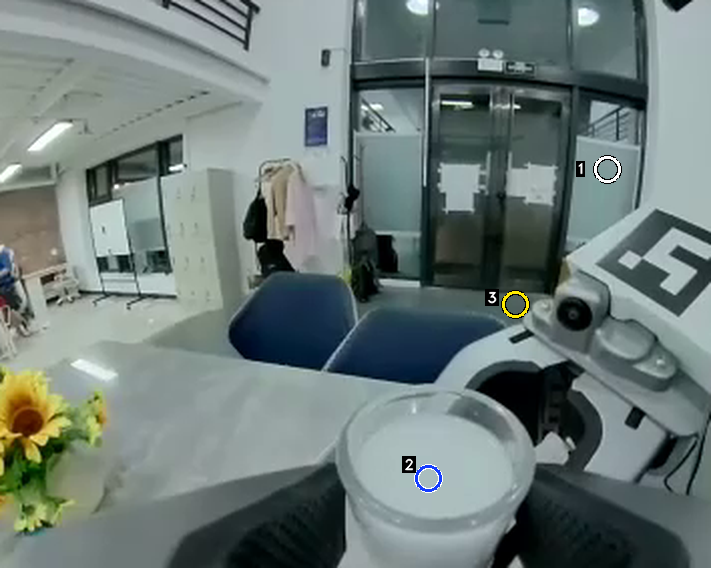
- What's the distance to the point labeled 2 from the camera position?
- 6 cm.
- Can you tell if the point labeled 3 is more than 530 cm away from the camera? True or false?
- False.
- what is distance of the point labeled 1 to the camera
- 270 cm.
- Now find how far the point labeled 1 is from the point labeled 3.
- 201 cm.
